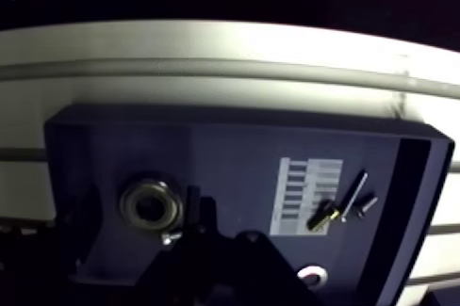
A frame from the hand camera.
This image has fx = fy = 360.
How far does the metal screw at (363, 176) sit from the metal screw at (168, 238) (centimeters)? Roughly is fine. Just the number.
12
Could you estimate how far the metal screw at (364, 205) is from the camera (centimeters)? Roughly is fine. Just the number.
19
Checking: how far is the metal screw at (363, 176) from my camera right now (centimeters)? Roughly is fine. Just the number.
19
